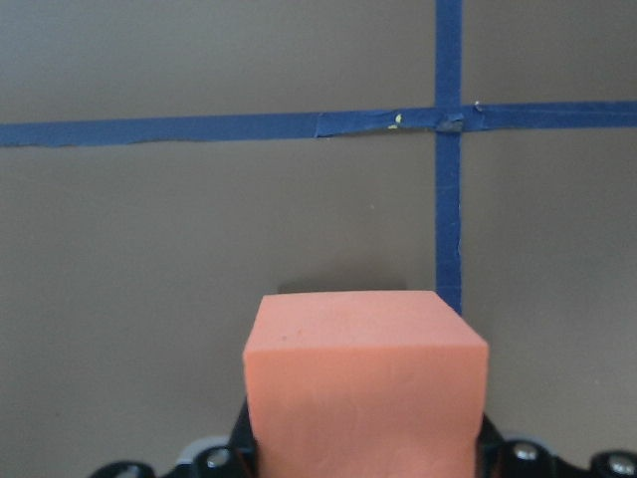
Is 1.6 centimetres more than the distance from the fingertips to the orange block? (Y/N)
N
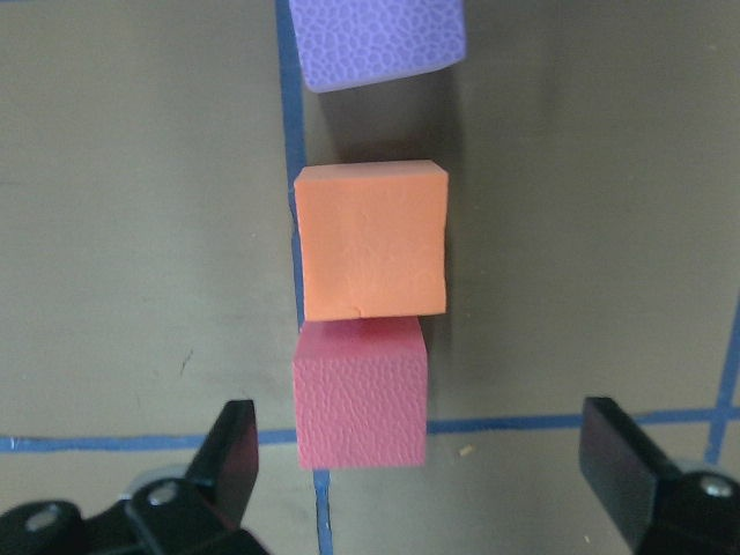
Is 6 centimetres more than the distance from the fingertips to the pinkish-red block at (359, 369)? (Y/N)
N
